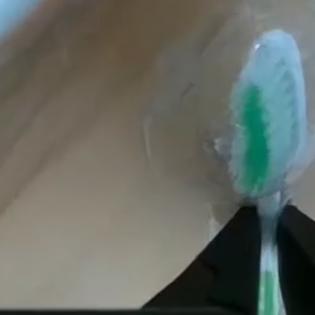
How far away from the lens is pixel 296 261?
79 mm

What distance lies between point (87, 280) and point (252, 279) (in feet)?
0.177

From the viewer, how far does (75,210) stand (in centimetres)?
9.6

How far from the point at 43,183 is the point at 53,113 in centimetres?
1.7

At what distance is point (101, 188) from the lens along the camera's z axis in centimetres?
9.3

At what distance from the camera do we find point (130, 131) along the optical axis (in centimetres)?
8.6

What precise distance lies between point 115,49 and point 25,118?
0.073ft

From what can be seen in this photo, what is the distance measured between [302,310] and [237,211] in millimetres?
27

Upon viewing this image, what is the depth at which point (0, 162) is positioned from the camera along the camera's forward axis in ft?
0.294

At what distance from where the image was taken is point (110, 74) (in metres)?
0.079

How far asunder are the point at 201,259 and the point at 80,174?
0.032 metres

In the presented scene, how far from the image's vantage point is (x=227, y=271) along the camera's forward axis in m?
0.069

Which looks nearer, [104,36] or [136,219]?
[104,36]

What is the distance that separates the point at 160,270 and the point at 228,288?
46mm

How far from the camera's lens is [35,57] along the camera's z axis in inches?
3.09

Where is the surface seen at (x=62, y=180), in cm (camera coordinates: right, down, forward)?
(-1.9, 0.5, 9.2)

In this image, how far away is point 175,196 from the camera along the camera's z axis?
0.095m

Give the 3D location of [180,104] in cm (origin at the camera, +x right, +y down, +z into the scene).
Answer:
(0.5, -1.0, 8.3)

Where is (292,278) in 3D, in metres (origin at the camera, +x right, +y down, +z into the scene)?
(0.028, 0.025, 0.084)
